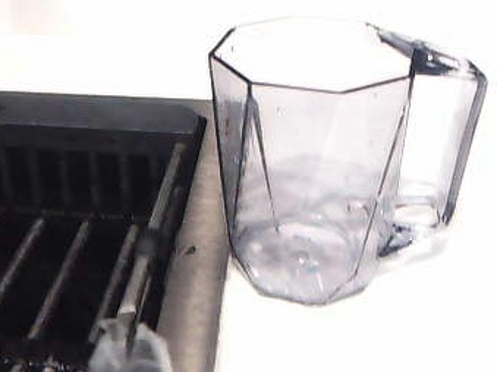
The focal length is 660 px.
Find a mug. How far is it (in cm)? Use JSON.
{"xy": [346, 119], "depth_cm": 22.9}
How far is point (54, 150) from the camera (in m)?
0.420
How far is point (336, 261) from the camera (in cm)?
26.3
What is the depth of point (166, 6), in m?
0.538
